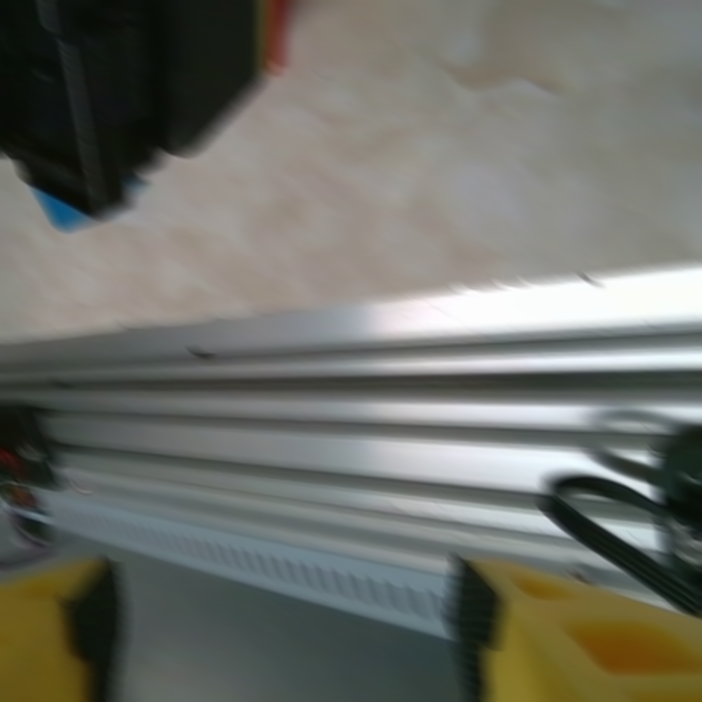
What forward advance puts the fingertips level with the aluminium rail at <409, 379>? roughly 16.1 cm
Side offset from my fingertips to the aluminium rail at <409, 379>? right: 5.3 cm
